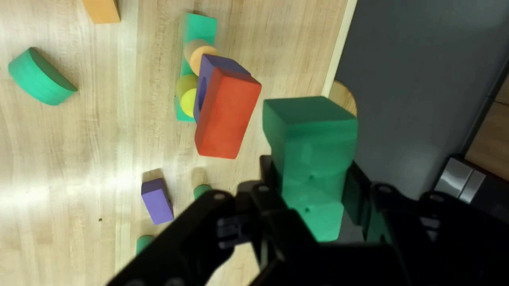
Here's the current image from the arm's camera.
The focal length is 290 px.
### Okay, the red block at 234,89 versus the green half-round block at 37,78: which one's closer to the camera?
red block

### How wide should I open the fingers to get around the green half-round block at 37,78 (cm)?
5.1

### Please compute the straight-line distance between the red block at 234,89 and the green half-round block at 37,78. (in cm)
30.9

